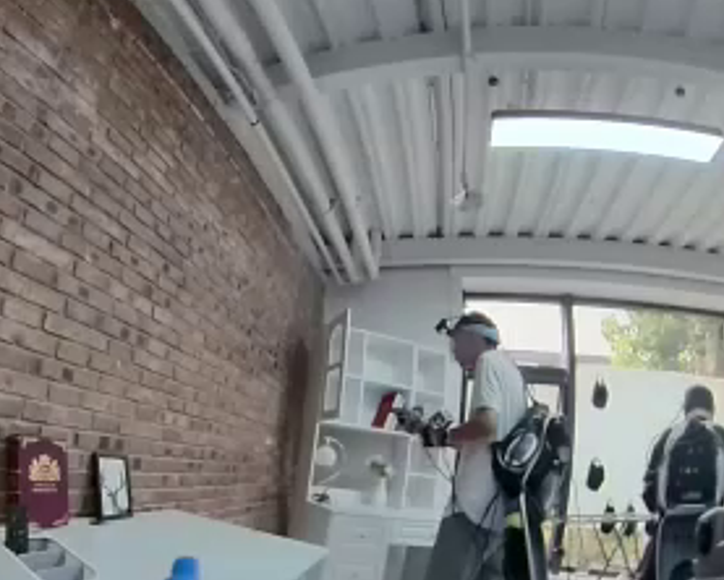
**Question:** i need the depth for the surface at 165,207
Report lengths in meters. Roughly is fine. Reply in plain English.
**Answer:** That's 1.4 m.

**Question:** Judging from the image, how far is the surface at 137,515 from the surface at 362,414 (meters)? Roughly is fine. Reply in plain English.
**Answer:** Best guess: 2.0 m.

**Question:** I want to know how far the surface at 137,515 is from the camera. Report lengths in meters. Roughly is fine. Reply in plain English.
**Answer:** Maybe 1.0 m.

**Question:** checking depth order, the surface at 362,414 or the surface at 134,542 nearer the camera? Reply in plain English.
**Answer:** The surface at 134,542, I think.

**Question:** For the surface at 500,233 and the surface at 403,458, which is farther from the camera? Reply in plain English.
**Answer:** The surface at 500,233, it's more distant.

